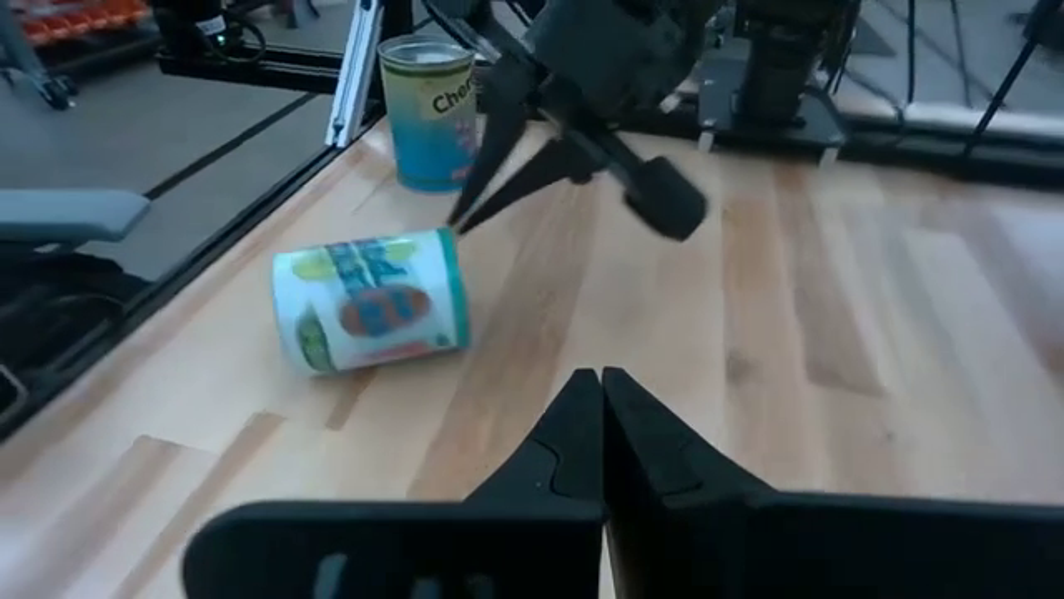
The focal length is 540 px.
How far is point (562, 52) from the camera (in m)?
0.22
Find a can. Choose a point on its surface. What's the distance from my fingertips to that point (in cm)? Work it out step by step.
Where the fingertips would meet: pixel (594, 395), depth ~ 10.9 cm
Can: pixel (426, 65), depth ~ 35.5 cm
Ahead = object depth - fingertip depth = 35.5 - 10.9 = 24.6 cm
Right of the fingertips ~ -8.7 cm
Down from the fingertips ~ -17.5 cm
Straight-line distance = sqrt(ahead**2 + right**2 + down**2) = sqrt(24.6**2 + (-8.7)**2 + (-17.5)**2) = 31.4 cm
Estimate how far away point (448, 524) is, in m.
0.04
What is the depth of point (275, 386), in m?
0.27
